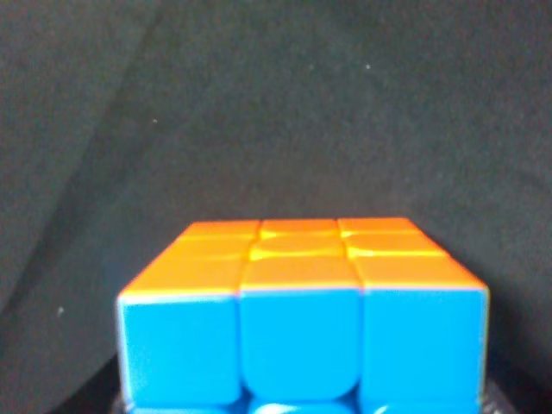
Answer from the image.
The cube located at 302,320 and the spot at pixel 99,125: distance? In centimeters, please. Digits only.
9.5
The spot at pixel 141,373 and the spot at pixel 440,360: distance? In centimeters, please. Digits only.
4.8
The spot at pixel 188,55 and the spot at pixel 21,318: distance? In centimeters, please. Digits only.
9.3
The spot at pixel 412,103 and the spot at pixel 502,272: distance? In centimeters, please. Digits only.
5.2
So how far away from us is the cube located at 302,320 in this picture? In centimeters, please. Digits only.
8.3
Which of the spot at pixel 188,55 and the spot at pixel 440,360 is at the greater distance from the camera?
spot at pixel 188,55
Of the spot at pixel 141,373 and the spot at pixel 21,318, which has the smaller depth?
spot at pixel 141,373
